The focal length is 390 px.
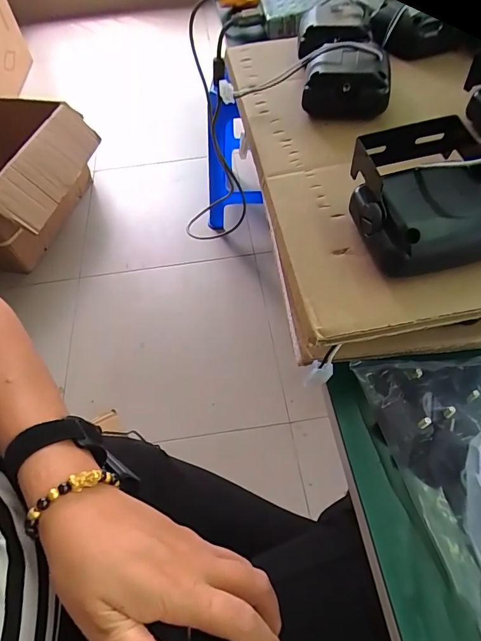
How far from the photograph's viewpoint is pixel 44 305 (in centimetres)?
134.0

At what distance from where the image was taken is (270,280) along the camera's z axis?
130.6cm

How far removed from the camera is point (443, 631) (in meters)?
0.176

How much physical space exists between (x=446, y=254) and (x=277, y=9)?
45.3 cm

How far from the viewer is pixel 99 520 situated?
0.235 metres

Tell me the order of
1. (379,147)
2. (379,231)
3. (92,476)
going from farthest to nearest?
(92,476) → (379,147) → (379,231)

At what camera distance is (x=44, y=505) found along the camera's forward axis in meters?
0.235

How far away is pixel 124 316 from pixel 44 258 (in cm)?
40.4

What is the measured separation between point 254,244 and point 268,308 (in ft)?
0.737

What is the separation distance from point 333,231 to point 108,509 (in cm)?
22.3

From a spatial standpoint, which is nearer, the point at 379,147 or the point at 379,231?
the point at 379,231

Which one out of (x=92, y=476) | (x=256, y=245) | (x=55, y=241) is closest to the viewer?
(x=92, y=476)

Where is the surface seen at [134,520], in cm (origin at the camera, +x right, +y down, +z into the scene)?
(-6.6, 12.5, 24.3)

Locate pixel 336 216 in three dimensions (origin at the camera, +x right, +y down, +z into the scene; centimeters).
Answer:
(6.1, -6.6, 24.7)

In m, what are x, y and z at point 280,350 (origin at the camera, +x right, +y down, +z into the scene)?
(0.123, 0.090, 1.183)

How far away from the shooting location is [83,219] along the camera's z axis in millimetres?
1627

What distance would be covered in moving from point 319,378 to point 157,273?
3.762 ft

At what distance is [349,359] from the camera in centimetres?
24.4

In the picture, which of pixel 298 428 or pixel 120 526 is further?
pixel 298 428

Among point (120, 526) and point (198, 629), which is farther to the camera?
point (120, 526)

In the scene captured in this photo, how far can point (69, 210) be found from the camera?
5.090 ft

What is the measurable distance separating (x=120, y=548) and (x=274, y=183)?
0.816 feet

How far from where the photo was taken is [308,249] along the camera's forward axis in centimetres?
23.4
